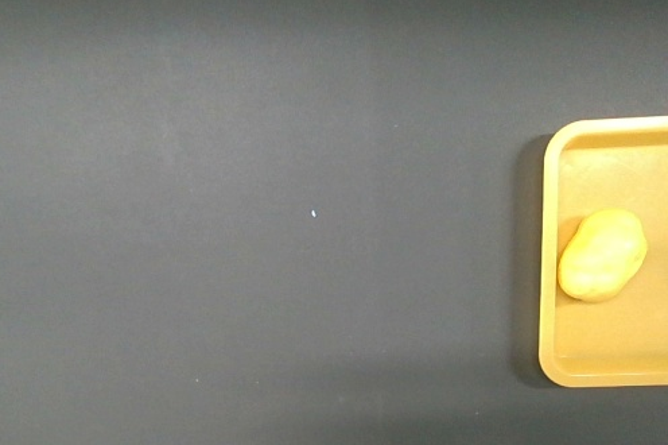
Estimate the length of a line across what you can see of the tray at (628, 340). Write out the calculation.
Actual span ≈ 26.2 cm
Edges: (614, 119), (614, 384)
Apparent span = 384 - 119 = 265 px
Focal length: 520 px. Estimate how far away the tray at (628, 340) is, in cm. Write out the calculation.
Depth = focal length * actual span / apparent span = 520 * 26.2 / 265 = 51.4 cm
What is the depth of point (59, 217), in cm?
56.1
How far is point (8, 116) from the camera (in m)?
0.55
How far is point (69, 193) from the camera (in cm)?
55.7
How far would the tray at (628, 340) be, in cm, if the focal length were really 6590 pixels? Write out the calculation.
Depth = focal length * actual span / apparent span = 6590 * 26.2 / 265 = 651.5 cm
